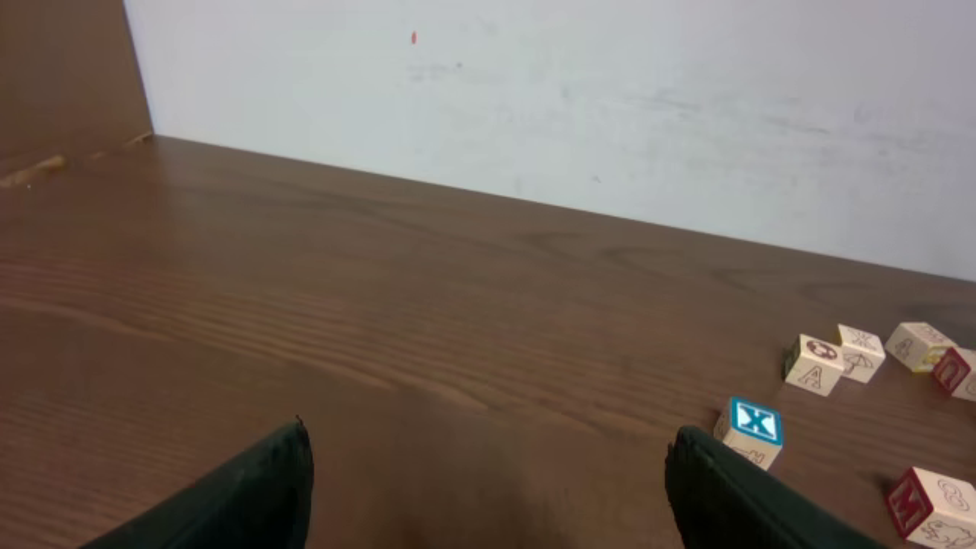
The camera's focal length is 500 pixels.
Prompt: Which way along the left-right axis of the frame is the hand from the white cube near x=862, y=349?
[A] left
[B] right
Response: A

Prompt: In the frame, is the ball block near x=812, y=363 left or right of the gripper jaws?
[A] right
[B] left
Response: A

